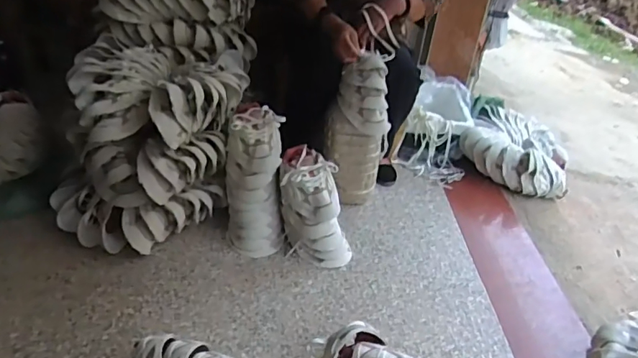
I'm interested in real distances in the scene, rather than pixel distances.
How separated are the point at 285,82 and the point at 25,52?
4.232 feet

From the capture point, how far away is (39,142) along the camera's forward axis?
1.507 meters

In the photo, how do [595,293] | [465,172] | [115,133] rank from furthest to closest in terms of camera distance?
1. [465,172]
2. [595,293]
3. [115,133]

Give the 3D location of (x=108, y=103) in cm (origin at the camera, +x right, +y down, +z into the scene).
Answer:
(-51.7, -18.5, 120.2)

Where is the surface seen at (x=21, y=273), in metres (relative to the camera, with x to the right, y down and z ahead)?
(-0.699, 0.223, 1.154)

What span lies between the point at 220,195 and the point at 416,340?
2.135 ft

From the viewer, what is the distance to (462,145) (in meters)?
1.843

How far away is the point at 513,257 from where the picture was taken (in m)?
1.388

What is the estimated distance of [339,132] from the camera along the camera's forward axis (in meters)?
1.455

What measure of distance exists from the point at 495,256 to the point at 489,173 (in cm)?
47.1

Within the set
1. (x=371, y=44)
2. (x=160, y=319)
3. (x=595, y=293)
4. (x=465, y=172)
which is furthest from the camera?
(x=465, y=172)

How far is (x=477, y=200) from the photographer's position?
1688 mm

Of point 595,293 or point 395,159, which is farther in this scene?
point 395,159

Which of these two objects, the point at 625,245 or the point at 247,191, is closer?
the point at 247,191

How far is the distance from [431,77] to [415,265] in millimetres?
1115

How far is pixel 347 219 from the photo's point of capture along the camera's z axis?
1.495 meters

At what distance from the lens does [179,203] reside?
1.300 meters

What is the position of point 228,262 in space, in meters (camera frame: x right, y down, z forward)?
(-0.233, 0.214, 1.254)

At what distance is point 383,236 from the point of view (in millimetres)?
1425

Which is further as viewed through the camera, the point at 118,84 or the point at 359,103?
the point at 359,103

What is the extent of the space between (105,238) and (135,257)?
0.087 metres

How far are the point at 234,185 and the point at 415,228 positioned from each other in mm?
564

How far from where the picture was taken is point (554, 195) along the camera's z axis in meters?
1.785
